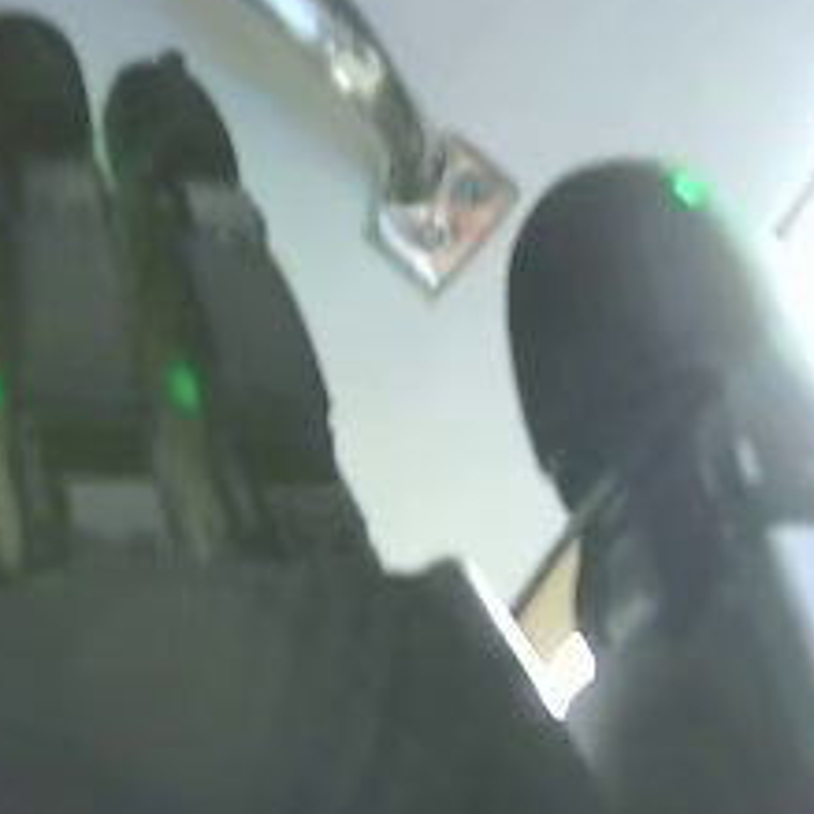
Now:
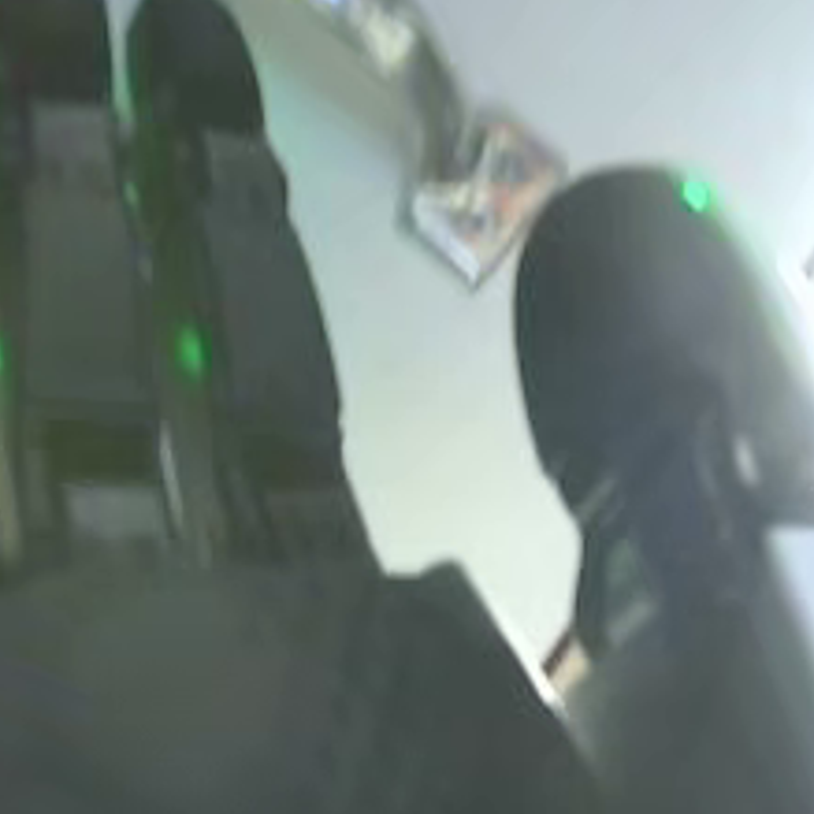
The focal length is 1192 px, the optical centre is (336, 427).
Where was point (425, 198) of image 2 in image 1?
[390, 214]
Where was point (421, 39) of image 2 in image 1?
[387, 73]
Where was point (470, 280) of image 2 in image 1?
[431, 286]
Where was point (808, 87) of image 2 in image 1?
[740, 123]
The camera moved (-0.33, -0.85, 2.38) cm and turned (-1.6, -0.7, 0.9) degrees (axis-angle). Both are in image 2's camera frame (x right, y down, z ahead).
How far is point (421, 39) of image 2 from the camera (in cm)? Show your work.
In image 1: (387, 73)
Lens distortion: small
Corrected for the turn = (387, 73) rotated by (1.6, 0.7, -0.9) degrees = (396, 35)
Disparity in x = 396 − 421 = -25 px
Pixels from centre = 396 − 336 = 60 px
Depth = (focal length × move right − pixels from centre × move ahead) ÷ disparity = (1192 × (-0.33) − 60 × 2.38) ÷ (-25) = (-393.36 − 142.8) ÷ (-25) = -536.16 ÷ (-25) = 21.4 cm
